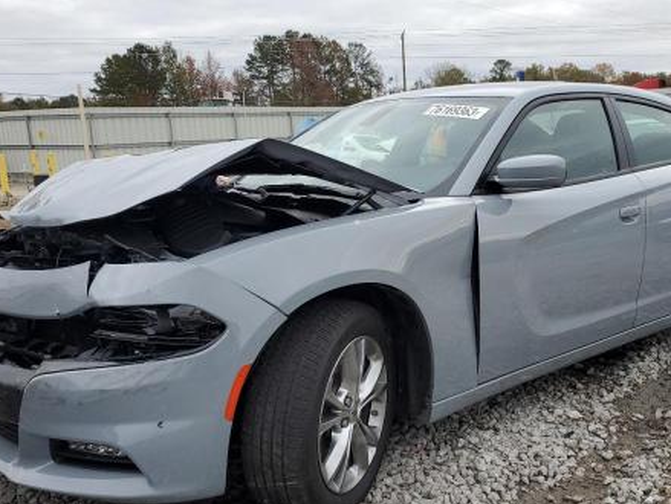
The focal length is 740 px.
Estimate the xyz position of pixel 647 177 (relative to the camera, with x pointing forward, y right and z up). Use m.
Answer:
(3.76, 1.61, 0.38)

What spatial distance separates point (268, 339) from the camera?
227 cm

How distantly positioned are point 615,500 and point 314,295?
1434 mm

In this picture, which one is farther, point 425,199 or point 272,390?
point 425,199

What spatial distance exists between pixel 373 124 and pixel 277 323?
1.74 metres

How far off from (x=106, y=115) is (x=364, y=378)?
2542 centimetres

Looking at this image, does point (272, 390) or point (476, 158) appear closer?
point (272, 390)

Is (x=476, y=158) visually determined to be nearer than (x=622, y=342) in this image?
Yes

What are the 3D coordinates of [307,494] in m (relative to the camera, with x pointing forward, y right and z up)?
(2.37, -0.09, -0.78)

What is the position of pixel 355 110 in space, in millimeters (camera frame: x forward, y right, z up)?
(4146, 113, 780)

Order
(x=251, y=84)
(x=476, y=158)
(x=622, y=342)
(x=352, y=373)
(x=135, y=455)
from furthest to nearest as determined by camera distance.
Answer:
(x=251, y=84) > (x=622, y=342) > (x=476, y=158) > (x=352, y=373) > (x=135, y=455)

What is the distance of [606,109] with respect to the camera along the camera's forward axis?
380 centimetres

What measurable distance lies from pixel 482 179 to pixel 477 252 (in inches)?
13.7

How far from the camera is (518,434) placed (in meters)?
3.27

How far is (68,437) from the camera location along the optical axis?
7.19 feet

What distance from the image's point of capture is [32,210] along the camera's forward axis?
281 cm

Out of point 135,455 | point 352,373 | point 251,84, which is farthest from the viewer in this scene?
point 251,84

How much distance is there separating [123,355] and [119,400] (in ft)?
0.51

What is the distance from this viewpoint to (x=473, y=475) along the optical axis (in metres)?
2.91

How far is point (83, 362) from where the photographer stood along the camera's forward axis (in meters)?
2.20

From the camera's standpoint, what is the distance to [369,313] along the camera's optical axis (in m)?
2.57

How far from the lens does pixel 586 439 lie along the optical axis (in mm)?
3249

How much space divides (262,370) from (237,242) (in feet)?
1.45
